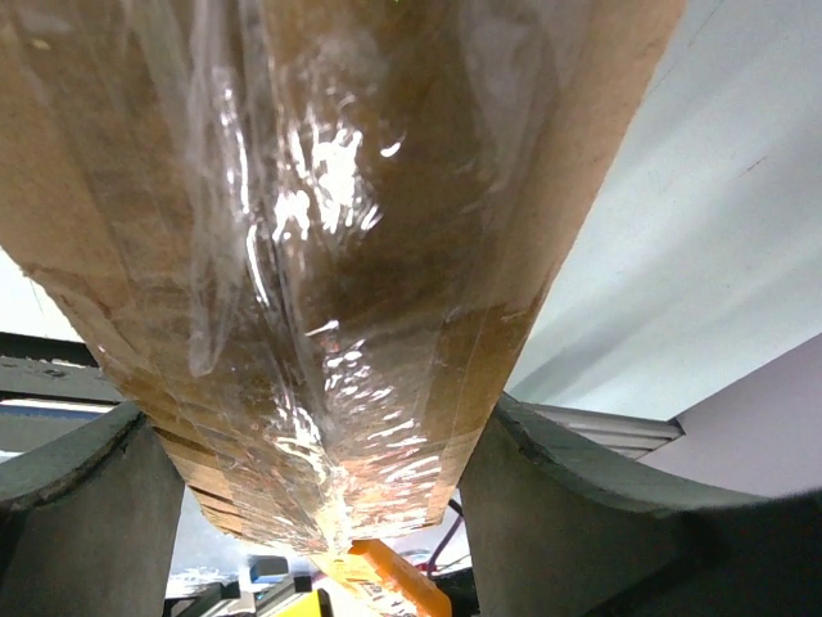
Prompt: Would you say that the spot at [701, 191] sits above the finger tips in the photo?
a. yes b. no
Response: a

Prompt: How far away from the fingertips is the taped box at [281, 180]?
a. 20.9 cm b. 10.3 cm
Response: b

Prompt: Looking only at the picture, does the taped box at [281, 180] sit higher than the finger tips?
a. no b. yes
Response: b

